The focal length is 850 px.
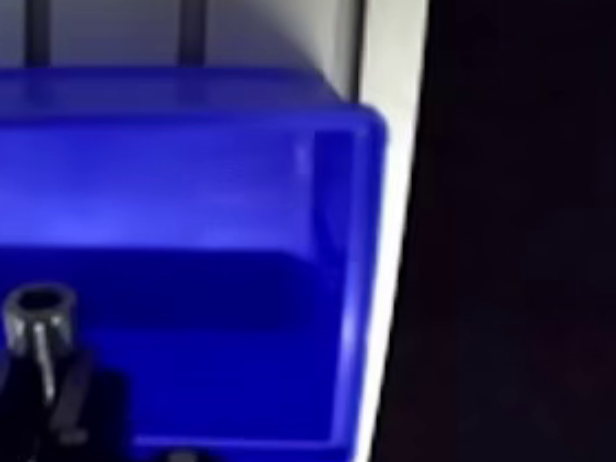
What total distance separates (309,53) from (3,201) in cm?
11.3

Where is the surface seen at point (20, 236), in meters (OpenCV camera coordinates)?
(-0.097, 0.001, 0.275)

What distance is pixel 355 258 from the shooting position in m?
0.22

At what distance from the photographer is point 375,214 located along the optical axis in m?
0.21

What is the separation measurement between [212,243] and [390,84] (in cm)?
7.9

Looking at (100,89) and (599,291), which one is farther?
(599,291)

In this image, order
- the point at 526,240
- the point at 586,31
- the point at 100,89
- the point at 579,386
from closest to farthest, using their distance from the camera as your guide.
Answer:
the point at 100,89, the point at 586,31, the point at 526,240, the point at 579,386

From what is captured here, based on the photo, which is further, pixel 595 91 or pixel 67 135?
pixel 595 91

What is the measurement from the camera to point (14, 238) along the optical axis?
0.903ft

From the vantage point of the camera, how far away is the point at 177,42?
0.26 metres

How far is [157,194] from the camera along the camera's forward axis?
10.83 inches

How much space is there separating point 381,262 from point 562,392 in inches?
48.61

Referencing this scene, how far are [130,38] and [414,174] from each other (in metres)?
1.01

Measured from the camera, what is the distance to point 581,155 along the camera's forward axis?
49.90 inches

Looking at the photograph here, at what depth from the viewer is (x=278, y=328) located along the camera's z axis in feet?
0.94

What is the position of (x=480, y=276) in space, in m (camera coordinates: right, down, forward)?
(0.274, 0.069, 1.318)

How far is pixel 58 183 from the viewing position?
271 millimetres

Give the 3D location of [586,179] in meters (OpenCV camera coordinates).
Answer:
(0.441, -0.085, 1.282)

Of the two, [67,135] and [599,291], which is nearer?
[67,135]

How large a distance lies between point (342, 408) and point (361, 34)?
119 millimetres

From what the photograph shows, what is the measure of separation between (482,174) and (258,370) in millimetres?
1040

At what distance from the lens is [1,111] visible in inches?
7.57

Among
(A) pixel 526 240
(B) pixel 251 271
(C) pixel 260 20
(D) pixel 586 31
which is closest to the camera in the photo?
(C) pixel 260 20
